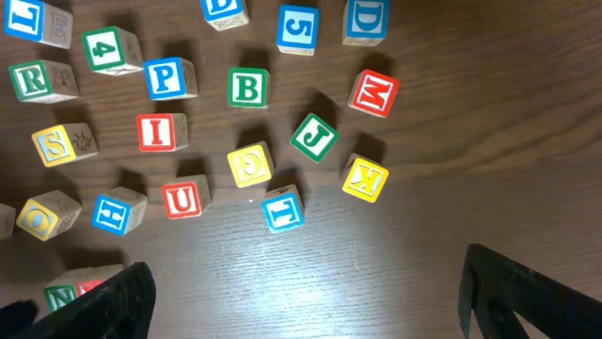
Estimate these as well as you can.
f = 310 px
Query: Reading the photo left to right like a line of English text, do you come to the green-faced cube near (111, 46) after or before the photo's centre?
Result: before
Query: If this image were projected onto a thin screen and watched from in front of the screen, would the green-faced cube near (111, 46) appear to the left or right of the yellow block near (369, 174)?
Result: left
Query: If the items were numbered upward starting from the bottom of the picture, which of the blue-framed block near (287, 24) or the yellow block near (369, 174) gets the smaller number?
Result: the yellow block
Query: Which of right or left would make the claim 'the yellow block near (369, 174) isn't on the gripper's ___' a lie, judging by the camera view?
Result: right
